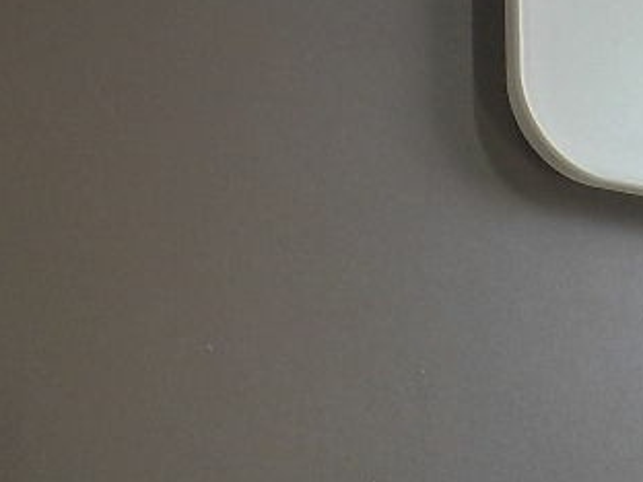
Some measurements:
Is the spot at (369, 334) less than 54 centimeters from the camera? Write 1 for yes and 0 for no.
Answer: 1
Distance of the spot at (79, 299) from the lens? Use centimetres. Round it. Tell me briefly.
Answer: 26 centimeters, roughly.
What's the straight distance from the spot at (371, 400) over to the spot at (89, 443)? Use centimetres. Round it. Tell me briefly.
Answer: Best guess: 9 centimeters.
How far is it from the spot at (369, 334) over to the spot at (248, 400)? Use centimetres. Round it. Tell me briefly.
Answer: Looks like 5 centimeters.
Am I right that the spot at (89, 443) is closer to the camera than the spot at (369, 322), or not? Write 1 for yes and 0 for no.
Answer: 1
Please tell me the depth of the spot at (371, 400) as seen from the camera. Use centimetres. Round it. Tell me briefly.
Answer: Somewhere near 29 centimeters.
